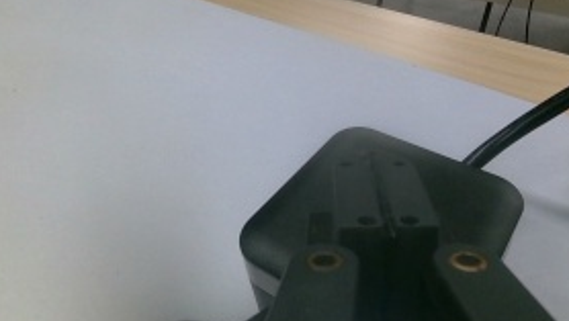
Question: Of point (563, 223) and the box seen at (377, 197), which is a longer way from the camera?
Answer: point (563, 223)

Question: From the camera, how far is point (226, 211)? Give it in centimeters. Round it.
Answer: roughly 20cm

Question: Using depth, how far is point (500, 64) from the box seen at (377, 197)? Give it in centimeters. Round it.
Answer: roughly 25cm

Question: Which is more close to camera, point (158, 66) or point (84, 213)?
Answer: point (84, 213)

